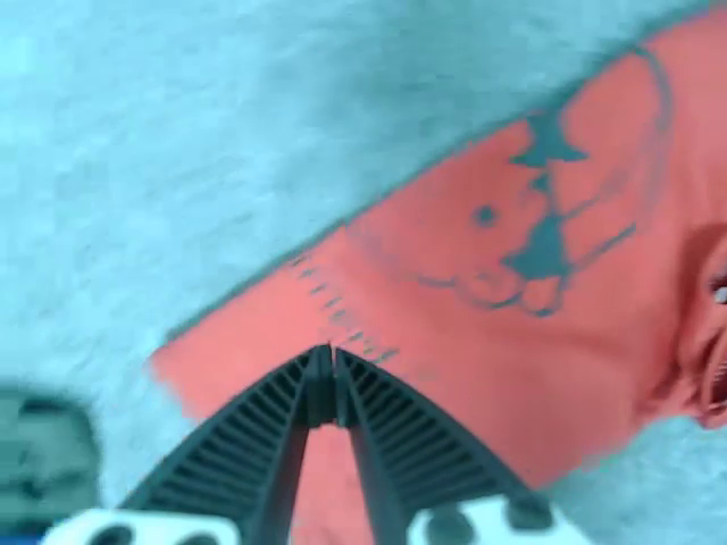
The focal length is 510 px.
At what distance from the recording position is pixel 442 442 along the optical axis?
0.305 ft

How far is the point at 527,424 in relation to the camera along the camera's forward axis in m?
0.24

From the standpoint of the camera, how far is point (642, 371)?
0.753 feet

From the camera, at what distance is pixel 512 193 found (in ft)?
0.73

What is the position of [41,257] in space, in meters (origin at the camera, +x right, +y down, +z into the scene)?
(-0.150, -0.008, 0.241)

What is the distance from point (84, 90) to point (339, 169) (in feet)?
0.39

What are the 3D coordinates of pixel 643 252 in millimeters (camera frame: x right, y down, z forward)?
(122, -9, 222)

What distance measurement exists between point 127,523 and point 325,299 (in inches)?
6.33

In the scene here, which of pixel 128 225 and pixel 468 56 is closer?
pixel 468 56

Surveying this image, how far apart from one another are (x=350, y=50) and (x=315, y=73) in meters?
0.02

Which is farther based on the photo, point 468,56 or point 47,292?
point 47,292

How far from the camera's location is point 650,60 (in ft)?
0.69

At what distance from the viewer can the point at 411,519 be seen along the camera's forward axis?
0.08m

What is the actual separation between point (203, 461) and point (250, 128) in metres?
0.17

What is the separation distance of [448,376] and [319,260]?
80 millimetres

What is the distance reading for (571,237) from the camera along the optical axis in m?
0.22

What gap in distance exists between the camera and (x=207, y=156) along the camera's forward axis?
0.23 meters

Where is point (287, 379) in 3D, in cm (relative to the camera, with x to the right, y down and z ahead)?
(-1.6, 2.4, 11.4)

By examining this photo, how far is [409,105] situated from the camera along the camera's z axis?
0.22 m

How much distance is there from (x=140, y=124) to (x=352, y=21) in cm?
10.4
